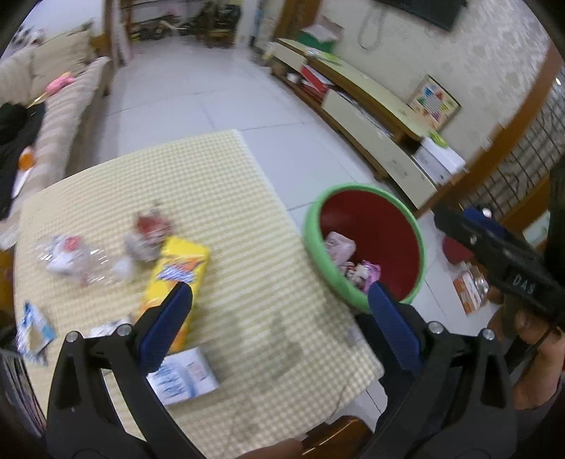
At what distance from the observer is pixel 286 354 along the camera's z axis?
234 mm

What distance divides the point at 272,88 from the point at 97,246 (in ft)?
5.974

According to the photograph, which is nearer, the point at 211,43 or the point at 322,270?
the point at 322,270

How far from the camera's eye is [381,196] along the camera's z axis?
1.329 feet

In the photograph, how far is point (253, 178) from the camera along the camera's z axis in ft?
1.239

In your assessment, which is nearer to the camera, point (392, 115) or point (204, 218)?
point (204, 218)

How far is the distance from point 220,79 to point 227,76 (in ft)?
0.389

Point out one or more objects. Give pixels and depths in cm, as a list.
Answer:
- yellow snack box (177, 272): 22.3 cm
- bench (219, 170): 37.0 cm

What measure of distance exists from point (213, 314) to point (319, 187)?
0.905 meters

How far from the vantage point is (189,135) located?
41.66 inches

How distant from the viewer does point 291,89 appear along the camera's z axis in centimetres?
168.1

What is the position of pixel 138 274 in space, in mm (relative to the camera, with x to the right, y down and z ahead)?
(-190, 70, 239)

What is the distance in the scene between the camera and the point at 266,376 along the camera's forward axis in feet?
0.697

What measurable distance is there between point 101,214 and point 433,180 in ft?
4.325

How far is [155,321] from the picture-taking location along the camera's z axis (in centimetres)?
7.2

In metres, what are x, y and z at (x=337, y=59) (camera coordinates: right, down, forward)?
(0.447, -1.302, 1.342)

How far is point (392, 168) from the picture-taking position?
1.111 m

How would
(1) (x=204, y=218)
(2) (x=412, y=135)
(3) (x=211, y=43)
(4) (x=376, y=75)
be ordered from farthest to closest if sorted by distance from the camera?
1. (3) (x=211, y=43)
2. (4) (x=376, y=75)
3. (2) (x=412, y=135)
4. (1) (x=204, y=218)
